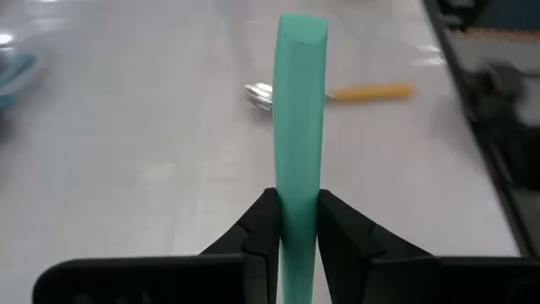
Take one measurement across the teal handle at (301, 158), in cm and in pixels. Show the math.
True size ~ 1.5 cm
Endpoints: (275, 158), (320, 159)
Size in pixels = sqrt((320 - 275)**2 + (159 - 158)**2) = 45 px
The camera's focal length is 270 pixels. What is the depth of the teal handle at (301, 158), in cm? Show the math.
Distance = focal length * true size / size in pixels = 270 * 1.5 / 45 = 9.0 cm
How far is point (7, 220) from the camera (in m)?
0.256
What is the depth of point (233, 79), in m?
0.342
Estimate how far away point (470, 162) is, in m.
0.275
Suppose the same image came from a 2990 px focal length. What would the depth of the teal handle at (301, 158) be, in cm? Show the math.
Distance = focal length * true size / size in pixels = 2990 * 1.5 / 45 = 99.7 cm
